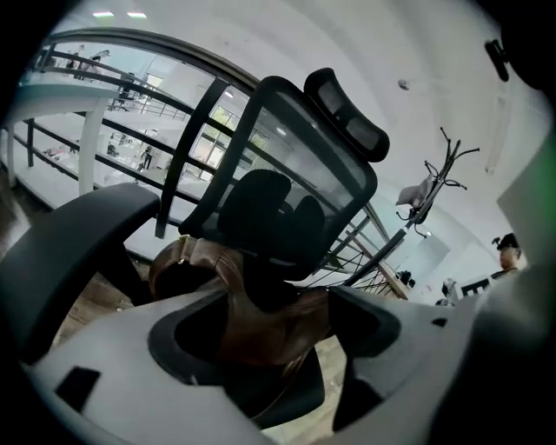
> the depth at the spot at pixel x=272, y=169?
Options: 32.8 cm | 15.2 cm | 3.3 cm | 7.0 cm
32.8 cm
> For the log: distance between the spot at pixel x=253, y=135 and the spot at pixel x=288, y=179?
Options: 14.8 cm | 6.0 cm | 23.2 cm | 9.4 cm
14.8 cm
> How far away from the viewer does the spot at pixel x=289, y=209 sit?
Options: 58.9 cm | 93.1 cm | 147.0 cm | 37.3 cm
37.3 cm
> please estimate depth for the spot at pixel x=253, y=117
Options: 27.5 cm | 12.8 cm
27.5 cm
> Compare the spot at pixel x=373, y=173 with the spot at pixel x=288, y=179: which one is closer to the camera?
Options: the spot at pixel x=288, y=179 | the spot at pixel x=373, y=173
the spot at pixel x=288, y=179
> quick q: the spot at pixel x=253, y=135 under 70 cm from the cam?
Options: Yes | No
Yes
